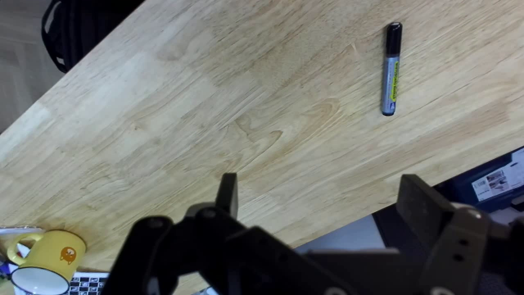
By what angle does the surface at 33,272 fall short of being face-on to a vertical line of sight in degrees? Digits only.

5

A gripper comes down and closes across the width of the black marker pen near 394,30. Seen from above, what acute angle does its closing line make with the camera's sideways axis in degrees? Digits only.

7

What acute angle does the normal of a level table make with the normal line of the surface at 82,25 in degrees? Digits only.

19

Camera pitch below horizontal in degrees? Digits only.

54

